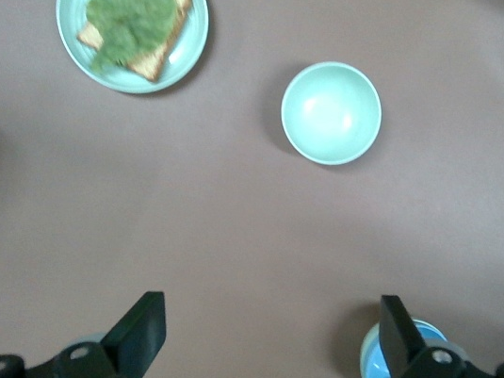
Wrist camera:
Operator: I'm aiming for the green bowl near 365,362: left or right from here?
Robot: Right
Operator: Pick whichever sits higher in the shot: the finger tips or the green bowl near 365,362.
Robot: The finger tips
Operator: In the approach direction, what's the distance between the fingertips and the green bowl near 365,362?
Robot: Approx. 327 millimetres
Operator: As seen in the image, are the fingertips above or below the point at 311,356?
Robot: Above
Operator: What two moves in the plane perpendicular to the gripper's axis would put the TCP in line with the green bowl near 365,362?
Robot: Right by 107 millimetres; down by 228 millimetres
